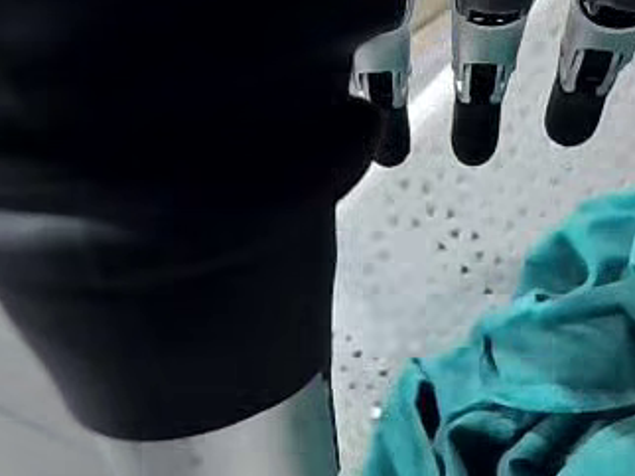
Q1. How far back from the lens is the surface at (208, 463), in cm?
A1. 7.1 cm

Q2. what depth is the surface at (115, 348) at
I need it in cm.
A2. 6.3 cm

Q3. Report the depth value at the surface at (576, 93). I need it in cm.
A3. 14.3 cm

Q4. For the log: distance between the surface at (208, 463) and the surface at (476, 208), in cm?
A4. 19.4 cm

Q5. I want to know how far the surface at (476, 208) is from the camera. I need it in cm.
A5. 24.4 cm

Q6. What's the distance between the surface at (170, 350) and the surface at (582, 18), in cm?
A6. 10.9 cm

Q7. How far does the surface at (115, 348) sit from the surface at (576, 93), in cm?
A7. 12.6 cm

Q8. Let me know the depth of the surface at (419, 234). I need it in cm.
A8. 24.5 cm

